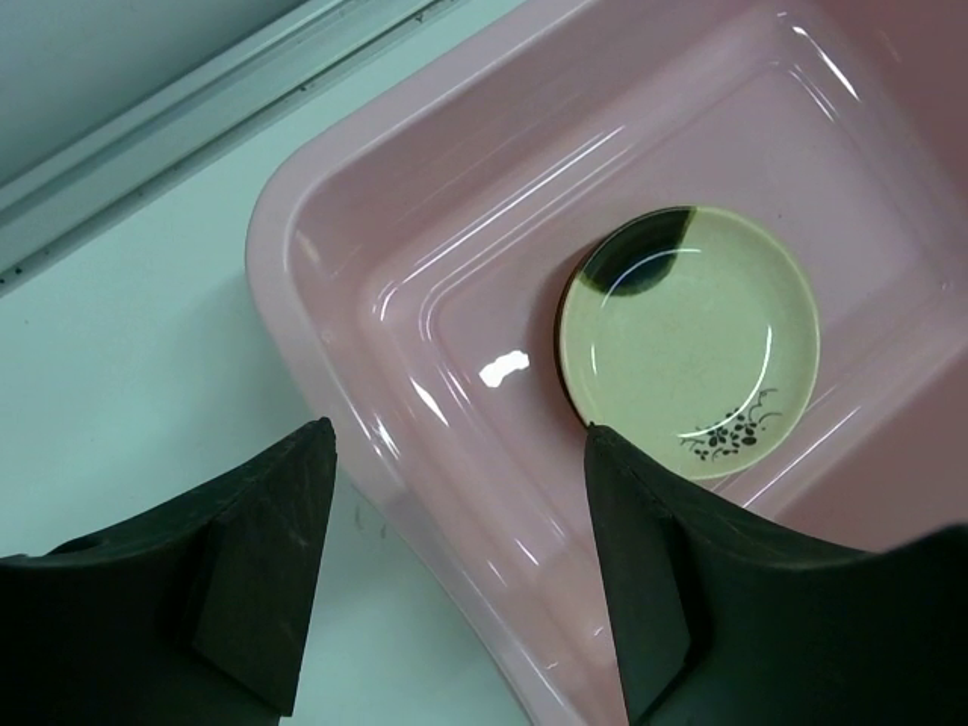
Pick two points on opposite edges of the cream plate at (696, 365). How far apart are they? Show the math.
Real size: about 15.3 cm
Opposite edges: (576, 272), (808, 399)
Apparent size = sqrt((808 - 576)^2 + (399 - 272)^2) = 264 px
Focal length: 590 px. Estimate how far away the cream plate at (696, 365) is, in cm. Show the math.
Distance = focal length * real size / apparent size = 590 * 15.3 / 264 = 34.2 cm
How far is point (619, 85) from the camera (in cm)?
34.1
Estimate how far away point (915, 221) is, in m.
0.395
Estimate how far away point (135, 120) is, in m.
0.342
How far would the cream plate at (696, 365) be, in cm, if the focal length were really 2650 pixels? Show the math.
Distance = focal length * real size / apparent size = 2650 * 15.3 / 264 = 153.6 cm
